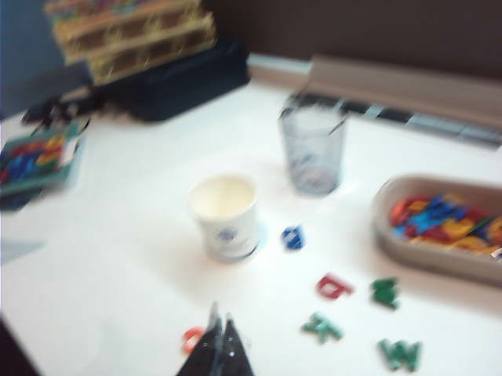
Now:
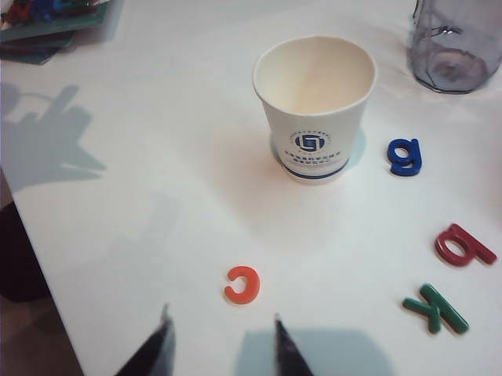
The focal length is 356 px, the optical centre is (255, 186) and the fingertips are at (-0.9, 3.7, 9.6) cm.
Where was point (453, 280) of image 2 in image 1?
[332, 308]
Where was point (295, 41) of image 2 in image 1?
[209, 178]
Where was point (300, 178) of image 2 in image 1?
[226, 261]
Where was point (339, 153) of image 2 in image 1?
[247, 239]
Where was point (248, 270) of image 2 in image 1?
[198, 329]
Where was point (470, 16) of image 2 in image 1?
[318, 149]
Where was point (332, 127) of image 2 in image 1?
[237, 223]
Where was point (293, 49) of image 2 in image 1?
[209, 183]
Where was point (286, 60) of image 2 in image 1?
[206, 190]
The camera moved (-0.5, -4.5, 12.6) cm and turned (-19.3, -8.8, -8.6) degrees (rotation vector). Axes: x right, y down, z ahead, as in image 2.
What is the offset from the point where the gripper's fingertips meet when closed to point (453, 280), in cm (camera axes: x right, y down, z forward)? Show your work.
Match in image 1: (332, 308)
Lens distortion: small
With the camera's turn undone = (332, 308) rotated by (19.3, 8.8, 8.6) degrees = (375, 200)
Disparity in y = 200 − 280 = -80 px
Pixels from centre = 200 − 186 = 14 px
Depth = (focal length × move down − pixels from centre × move ahead) / disparity = (356 × (-4.5) − 14 × 12.6) / (-80) = (-1602 − 176.4) / (-80) = -1778.4 / (-80) = 22.2 cm
Right of the camera = (x − centre x) × depth / focal length = (453 − 255) × 22.2 / 356 = 12.3 cm
Down from the camera = (y − centre y) × depth / focal length = (280 − 186) × 22.2 / 356 = 5.9 cm
From the fingertips = (right, down, depth) − fingertips = (12.3, 5.9, 22.2) − (-0.9, 3.7, 9.6) = (13.2, 2.2, 12.6) cm
Between the fingers? no
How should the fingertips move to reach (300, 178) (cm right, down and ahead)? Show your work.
Match in image 1: (226, 261)
Lens distortion: small
With the camera's turn undone = (226, 261) rotated by (19.3, 8.8, 8.6) degrees = (279, 139)
Disparity in y = 139 − 178 = -39 px
Pixels from centre = 139 − 186 = -47 px
Depth = (focal length × move down − pixels from centre × move ahead) / disparity = (356 × (-4.5) − (-47) × 12.6) / (-39) = (-1602 − (-592.2)) / (-39) = -1009.8 / (-39) = 25.9 cm
Right of the camera = (x − centre x) × depth / focal length = (300 − 255) × 25.9 / 356 = 3.3 cm
Down from the camera = (y − centre y) × depth / focal length = (178 − 186) × 25.9 / 356 = -0.6 cm
From the fingertips = (right, down, depth) − fingertips = (3.3, -0.6, 25.9) − (-0.9, 3.7, 9.6) = (4.2, -4.3, 16.3) cm
Between the fingers? no
